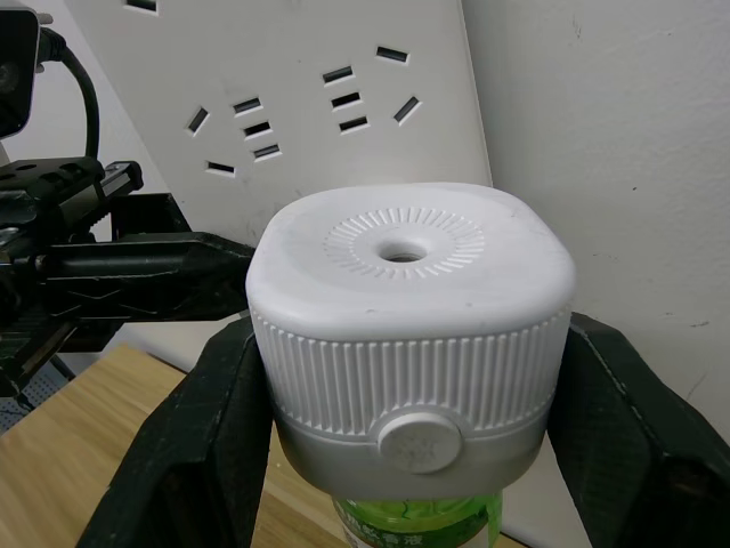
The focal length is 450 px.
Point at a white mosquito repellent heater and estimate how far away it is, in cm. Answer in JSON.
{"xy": [408, 285], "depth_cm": 6.9}
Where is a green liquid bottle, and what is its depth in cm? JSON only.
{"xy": [418, 528], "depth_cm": 8.8}
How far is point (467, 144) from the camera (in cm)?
12.0
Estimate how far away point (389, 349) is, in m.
0.063
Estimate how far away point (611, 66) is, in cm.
11.6
